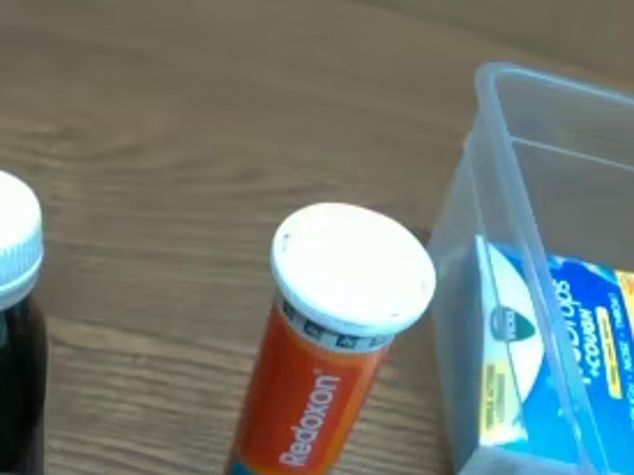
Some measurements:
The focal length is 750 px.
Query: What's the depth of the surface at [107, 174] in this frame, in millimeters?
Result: Roughly 364 millimeters.
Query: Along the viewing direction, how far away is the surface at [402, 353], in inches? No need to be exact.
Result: I'd say 13 inches.
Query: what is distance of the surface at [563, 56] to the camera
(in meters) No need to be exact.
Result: Close to 0.62 meters.
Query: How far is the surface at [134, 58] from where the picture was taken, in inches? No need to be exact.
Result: Depth: 18 inches.
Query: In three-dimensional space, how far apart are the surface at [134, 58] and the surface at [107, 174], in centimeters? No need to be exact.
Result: Roughly 11 centimeters in a straight line.
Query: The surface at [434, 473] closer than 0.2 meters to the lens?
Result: No
